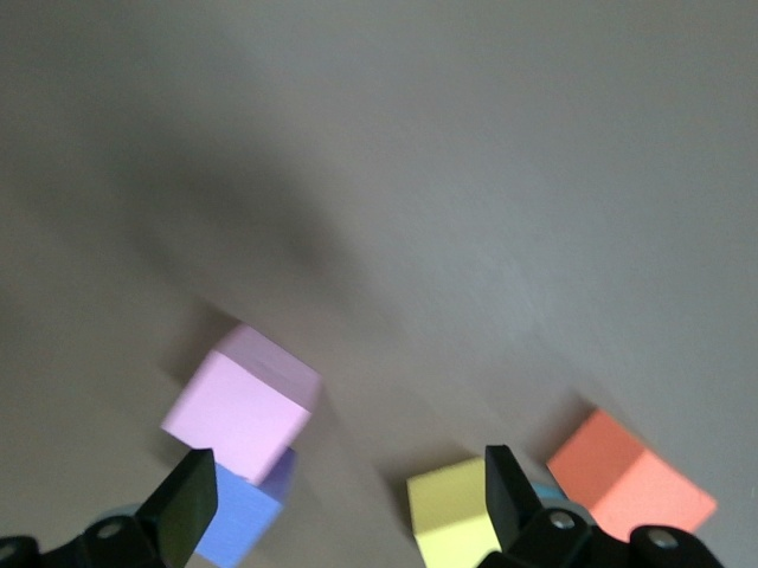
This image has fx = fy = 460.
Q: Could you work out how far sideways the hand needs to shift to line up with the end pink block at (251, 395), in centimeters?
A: 6.1 to the left
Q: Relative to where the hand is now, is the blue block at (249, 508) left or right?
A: left
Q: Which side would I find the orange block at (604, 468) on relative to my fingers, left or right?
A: right
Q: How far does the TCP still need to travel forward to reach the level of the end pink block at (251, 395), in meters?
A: 0.093
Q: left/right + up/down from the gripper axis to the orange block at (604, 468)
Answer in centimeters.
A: 15.4 to the right / 7.1 down
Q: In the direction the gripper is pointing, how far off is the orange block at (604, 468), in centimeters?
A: 11.8
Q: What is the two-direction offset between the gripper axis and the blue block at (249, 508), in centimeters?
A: 6.6 to the left / 8.3 down
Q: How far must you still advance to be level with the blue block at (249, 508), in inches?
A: 3.8
